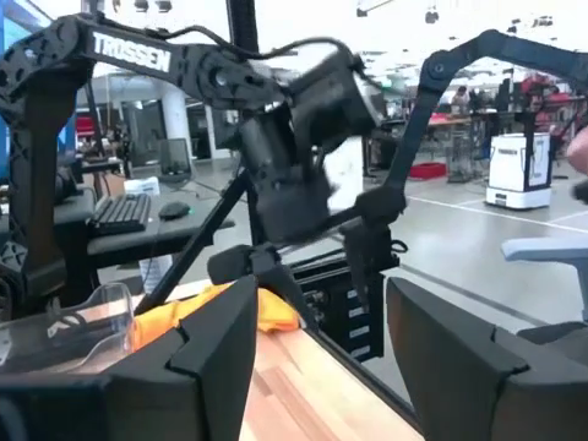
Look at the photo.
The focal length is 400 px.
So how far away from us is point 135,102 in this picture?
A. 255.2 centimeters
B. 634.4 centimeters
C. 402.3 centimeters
C.
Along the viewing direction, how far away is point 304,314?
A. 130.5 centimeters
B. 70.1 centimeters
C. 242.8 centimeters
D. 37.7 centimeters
D.
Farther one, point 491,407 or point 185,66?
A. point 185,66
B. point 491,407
A.
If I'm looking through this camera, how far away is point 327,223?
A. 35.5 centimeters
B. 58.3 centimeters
A.
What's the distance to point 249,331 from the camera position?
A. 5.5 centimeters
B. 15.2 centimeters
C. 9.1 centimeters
C.
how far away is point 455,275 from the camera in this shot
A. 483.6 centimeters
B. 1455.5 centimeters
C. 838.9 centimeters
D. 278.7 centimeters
D.
